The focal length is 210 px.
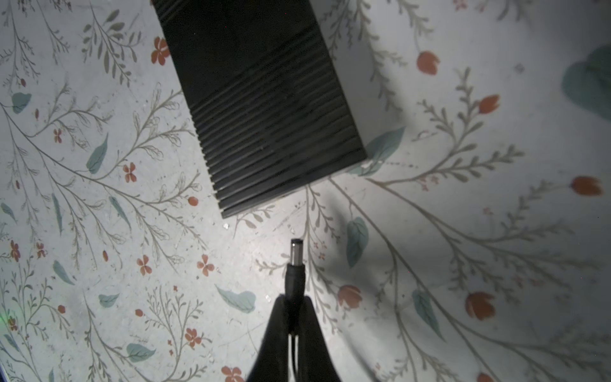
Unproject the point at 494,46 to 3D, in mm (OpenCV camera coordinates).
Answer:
(77, -50, 82)

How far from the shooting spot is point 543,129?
3.11 inches

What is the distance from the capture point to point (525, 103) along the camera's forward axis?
8.0 cm

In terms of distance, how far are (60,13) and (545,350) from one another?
343mm

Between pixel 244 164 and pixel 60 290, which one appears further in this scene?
pixel 60 290

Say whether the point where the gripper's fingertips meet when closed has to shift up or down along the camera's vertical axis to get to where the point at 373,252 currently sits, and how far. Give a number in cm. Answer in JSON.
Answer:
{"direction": "up", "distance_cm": 2.1}

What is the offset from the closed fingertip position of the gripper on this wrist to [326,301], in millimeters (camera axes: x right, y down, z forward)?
(18, 6, 17)

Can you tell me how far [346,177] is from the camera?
10.4cm

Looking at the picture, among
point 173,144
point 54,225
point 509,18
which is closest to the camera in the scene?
point 509,18

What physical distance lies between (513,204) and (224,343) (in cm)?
16.3

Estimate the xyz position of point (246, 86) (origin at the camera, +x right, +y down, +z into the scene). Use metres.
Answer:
(-0.021, -0.040, 0.091)

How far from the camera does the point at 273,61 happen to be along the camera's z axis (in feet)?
0.284

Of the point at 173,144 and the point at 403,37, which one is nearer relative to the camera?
the point at 403,37

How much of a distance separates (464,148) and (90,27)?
245 mm

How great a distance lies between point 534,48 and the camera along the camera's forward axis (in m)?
0.078

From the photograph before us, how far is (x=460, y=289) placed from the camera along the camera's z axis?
9.1 cm

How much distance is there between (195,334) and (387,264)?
5.14 inches

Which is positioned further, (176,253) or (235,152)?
(176,253)

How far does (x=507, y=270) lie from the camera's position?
3.37 inches

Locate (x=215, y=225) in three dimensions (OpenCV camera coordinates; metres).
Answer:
(-0.048, 0.022, 0.131)

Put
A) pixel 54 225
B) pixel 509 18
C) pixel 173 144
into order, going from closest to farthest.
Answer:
pixel 509 18 < pixel 173 144 < pixel 54 225

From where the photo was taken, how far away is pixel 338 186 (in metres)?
0.105

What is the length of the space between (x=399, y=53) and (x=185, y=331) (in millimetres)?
195

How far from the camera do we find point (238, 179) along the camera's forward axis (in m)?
0.094

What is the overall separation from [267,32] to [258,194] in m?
0.062

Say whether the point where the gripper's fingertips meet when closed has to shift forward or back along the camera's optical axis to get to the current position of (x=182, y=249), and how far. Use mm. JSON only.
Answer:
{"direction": "forward", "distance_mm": 46}

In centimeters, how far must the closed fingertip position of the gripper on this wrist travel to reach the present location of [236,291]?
4.9
